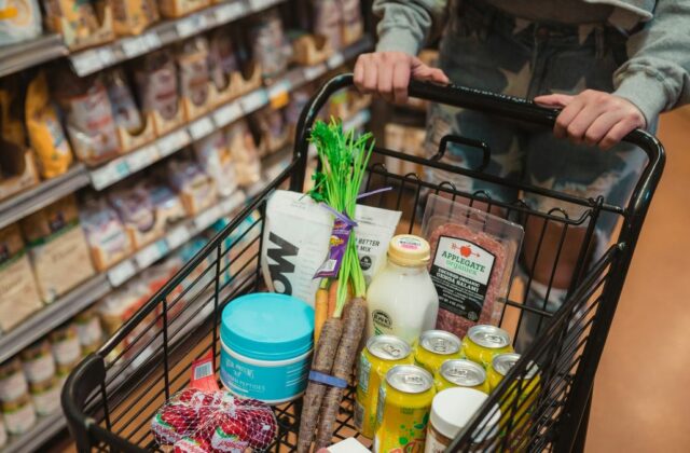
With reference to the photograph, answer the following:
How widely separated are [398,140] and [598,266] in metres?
2.66

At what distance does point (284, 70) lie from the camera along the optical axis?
9.21 ft

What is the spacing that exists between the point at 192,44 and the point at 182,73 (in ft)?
0.36

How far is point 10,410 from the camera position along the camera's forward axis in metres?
2.05

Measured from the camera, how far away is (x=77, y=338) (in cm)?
222

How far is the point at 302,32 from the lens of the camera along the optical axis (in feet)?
9.68

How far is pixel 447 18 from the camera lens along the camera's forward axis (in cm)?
159

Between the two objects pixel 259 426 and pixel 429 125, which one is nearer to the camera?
pixel 259 426

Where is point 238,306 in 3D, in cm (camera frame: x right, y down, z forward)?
(-17, 13, 113)

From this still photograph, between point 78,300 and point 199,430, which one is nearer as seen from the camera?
point 199,430

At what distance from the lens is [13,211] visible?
184cm

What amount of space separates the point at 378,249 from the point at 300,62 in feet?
6.20

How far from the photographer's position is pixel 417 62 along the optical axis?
1314 millimetres

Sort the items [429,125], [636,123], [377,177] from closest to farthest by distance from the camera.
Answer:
1. [636,123]
2. [429,125]
3. [377,177]

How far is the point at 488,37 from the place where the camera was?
148 cm

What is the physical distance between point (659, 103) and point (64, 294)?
5.61ft

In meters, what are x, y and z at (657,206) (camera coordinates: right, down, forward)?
(1.67, -0.11, 3.79)

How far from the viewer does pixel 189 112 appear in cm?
238

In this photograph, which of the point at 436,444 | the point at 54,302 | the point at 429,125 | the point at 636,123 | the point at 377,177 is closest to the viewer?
the point at 436,444

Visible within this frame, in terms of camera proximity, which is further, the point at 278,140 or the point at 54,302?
the point at 278,140

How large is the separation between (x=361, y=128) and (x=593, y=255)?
224 centimetres

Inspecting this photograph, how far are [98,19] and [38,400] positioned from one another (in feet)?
3.75

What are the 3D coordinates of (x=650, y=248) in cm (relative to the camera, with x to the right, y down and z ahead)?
(144, 10, 333)
